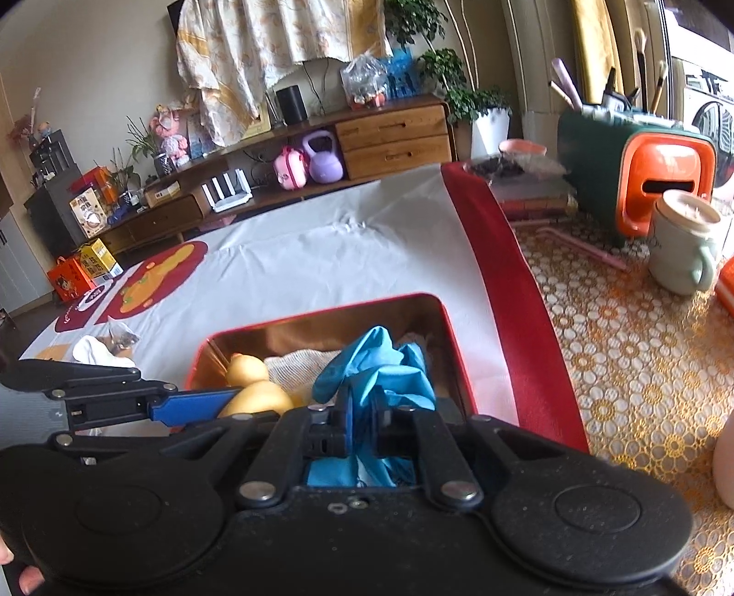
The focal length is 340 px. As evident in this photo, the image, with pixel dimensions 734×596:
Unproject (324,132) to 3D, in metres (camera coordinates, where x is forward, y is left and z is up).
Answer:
(1.385, 0.164, 0.807)

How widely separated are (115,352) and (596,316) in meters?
0.542

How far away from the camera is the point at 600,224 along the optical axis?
1.060 feet

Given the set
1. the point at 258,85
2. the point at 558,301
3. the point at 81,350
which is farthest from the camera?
the point at 258,85

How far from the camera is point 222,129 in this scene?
4.944 ft

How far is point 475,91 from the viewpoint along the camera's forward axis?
3.943 feet

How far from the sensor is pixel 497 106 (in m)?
1.208

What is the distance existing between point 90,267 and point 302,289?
2202mm

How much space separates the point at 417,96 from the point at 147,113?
1559 mm

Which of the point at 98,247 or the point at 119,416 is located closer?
the point at 119,416

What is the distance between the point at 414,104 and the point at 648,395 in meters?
1.451

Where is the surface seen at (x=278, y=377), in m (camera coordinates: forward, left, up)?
(0.233, 0.058, -0.046)

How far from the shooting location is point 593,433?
169 millimetres

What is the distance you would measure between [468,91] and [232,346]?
58.14 inches

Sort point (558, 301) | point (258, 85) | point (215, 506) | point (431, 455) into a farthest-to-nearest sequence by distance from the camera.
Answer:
point (258, 85) → point (558, 301) → point (431, 455) → point (215, 506)

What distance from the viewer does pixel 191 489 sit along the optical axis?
56mm

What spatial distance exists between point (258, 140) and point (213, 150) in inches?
14.27

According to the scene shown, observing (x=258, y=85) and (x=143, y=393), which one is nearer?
(x=143, y=393)

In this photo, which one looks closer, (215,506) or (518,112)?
(215,506)

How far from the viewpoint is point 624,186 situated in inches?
9.26

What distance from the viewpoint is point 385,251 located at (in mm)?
375

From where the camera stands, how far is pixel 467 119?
49.05 inches

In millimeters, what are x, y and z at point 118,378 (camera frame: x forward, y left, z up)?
(138, 122, -33)
